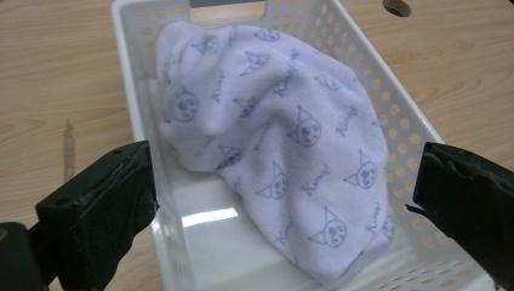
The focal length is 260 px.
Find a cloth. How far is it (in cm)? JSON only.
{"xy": [270, 124], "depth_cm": 20.7}
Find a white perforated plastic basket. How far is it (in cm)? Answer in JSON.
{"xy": [216, 254], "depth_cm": 21.2}
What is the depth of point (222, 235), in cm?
21.9
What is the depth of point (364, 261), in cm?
20.5
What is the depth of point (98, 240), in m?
0.061
